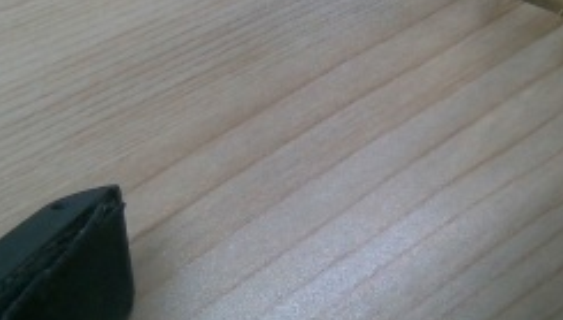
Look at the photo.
1. how far away is the surface at column 214, row 226 from the camera in this shot
I need it in cm. Number only.
11.4
2. What's the camera's distance to the surface at column 525, row 318 (cm)? Number only.
10.2
3. Camera distance of the surface at column 182, row 178 (cm)? Number only.
11.9
4. Could you estimate how far the surface at column 481, row 272 is from the camera (cm)? Number only.
10.7
